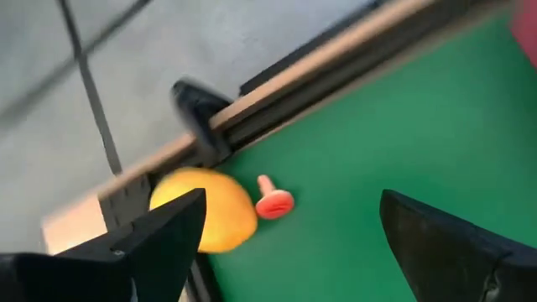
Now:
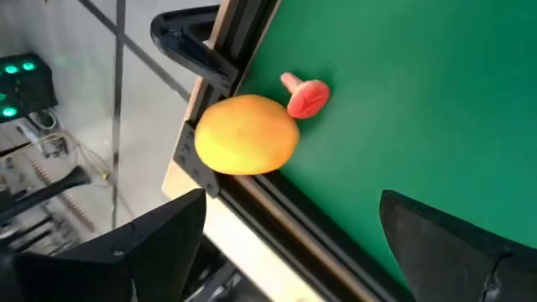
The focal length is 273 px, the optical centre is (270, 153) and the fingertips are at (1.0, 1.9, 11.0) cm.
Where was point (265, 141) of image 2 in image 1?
[228, 220]
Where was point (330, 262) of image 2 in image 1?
out of view
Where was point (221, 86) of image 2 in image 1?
[207, 157]
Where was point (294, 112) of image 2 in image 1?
[261, 210]
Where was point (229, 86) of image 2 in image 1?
[216, 161]
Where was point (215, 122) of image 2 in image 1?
[190, 182]
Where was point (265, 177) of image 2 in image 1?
[194, 256]
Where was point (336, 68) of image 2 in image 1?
[304, 190]
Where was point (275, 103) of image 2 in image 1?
[247, 195]
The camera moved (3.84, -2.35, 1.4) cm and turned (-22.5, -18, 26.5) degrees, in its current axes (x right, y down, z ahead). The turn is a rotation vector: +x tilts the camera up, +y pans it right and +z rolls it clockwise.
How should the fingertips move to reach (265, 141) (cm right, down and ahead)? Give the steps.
Same point in image 1: (228, 220)
Lens distortion: small
With the camera's turn undone = (228, 220) rotated by (22.5, 18, -26.5) degrees = (322, 106)
Parallax in x = 322 - 265 = 57 px
Pixels from centre = 322 - 270 = 52 px
Depth = (focal length × move right - pixels from centre × move ahead) / parallax = (273 × 3.84 - 52 × 1.4) / 57 = (1048.32 - 72.8) / 57 = 975.52 / 57 = 17.1 cm
Right of the camera = (x - centre x) × depth / focal length = (265 - 270) × 17.1 / 273 = -0.3 cm
Down from the camera = (y - centre y) × depth / focal length = (141 - 153) × 17.1 / 273 = -0.8 cm
Offset = (right, down, depth) - fingertips = (-0.3, -0.8, 17.1) - (1.0, 1.9, 11.0) = (-1.3, -2.7, 6.1) cm
Between the fingers? no
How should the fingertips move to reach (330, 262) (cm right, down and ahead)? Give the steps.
Same point in image 1: out of view, so can't triangulate
Estimated depth ≈ 24.9 cm
Right of the camera = (x - centre x) × depth / focal length = (330 - 270) × 24.9 / 273 = 5.5 cm
Down from the camera = (y - centre y) × depth / focal length = (262 - 153) × 24.9 / 273 = 9.9 cm
Offset = (right, down, depth) - fingertips = (5.5, 9.9, 24.9) - (1.0, 1.9, 11.0) = (4.5, 8.0, 13.9) cm
Between the fingers? no
